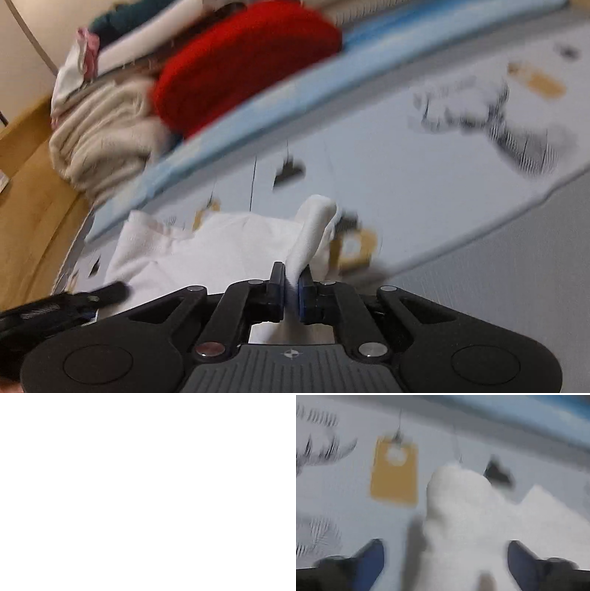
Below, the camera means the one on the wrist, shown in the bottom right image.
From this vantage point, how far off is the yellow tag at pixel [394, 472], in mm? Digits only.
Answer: 355
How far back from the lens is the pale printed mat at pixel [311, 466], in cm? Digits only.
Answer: 30
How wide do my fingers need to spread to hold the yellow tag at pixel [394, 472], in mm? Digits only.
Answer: 60
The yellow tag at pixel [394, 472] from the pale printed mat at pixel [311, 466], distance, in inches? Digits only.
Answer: 4
